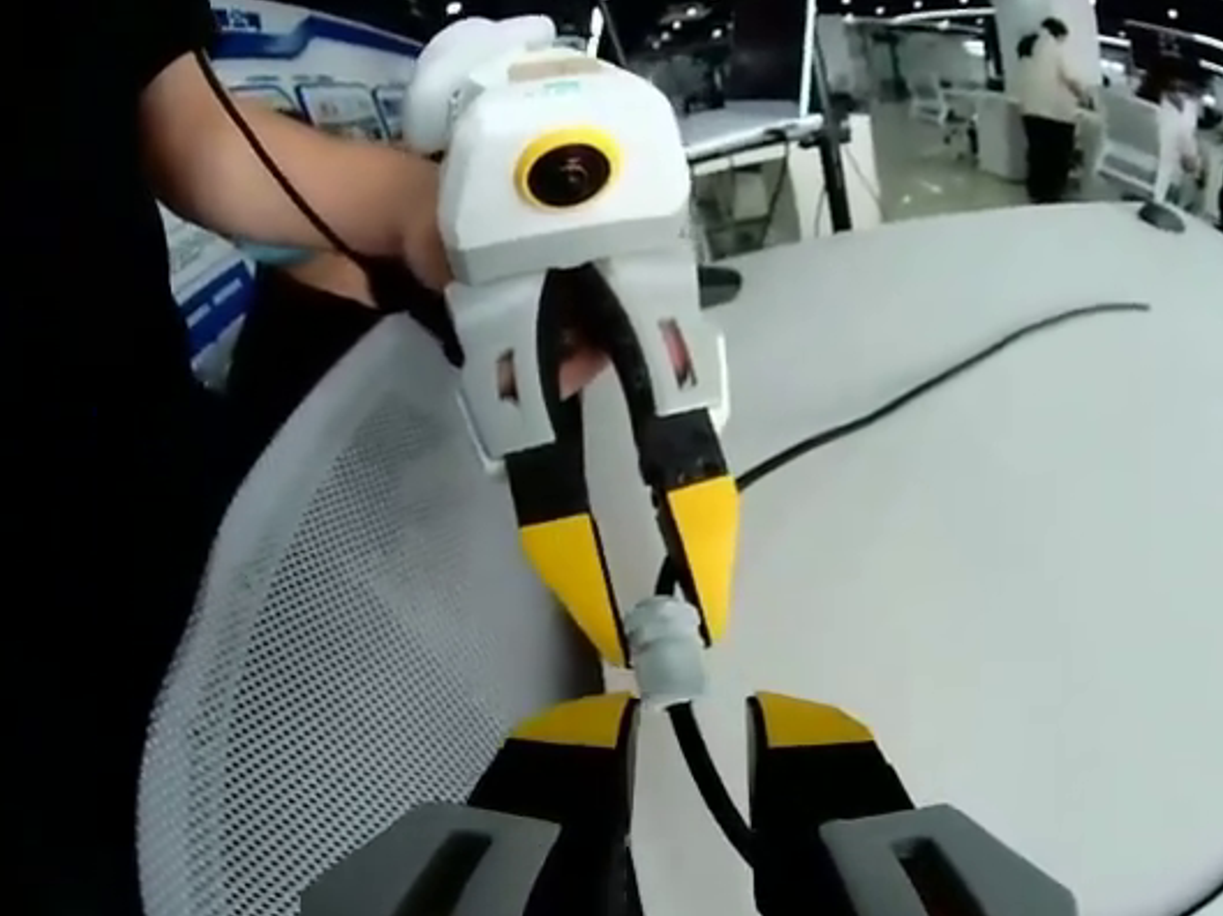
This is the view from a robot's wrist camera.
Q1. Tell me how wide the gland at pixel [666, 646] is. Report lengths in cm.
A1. 2.0 cm, roughly.

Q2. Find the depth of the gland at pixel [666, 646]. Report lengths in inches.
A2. The gland at pixel [666, 646] sits about 4.9 in away.

